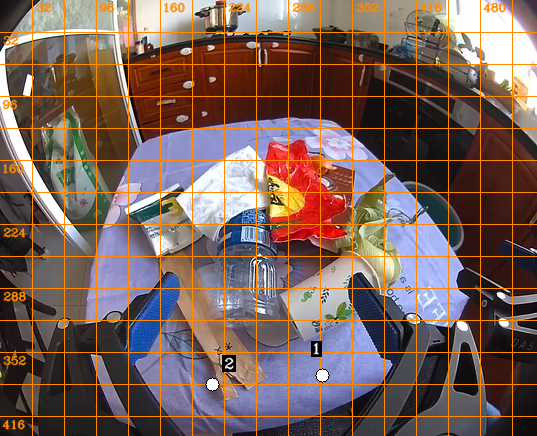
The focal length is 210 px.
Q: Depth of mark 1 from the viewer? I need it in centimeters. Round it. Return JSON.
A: {"estimate_cm": 16}
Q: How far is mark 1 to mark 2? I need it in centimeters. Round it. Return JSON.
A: {"estimate_cm": 11}
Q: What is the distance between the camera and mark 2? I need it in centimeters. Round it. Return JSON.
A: {"estimate_cm": 15}
